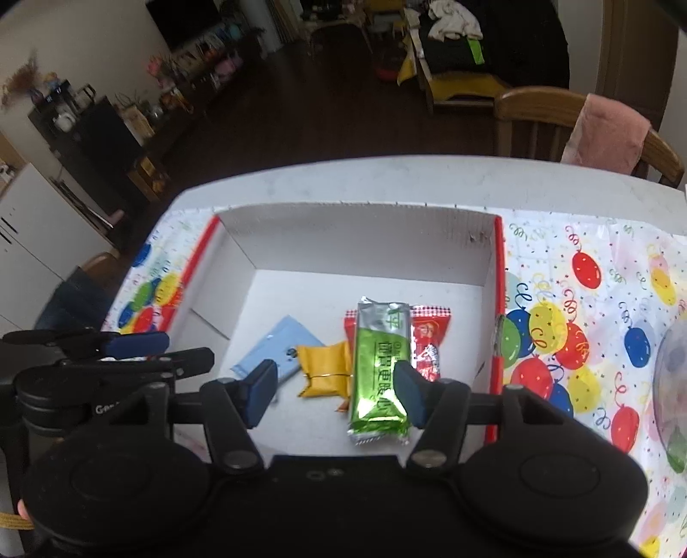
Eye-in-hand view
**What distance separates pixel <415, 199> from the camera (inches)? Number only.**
15.6

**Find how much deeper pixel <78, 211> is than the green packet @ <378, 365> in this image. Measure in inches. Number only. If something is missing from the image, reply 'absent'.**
49.4

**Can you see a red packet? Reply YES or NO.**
YES

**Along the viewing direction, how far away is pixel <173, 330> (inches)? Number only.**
10.7

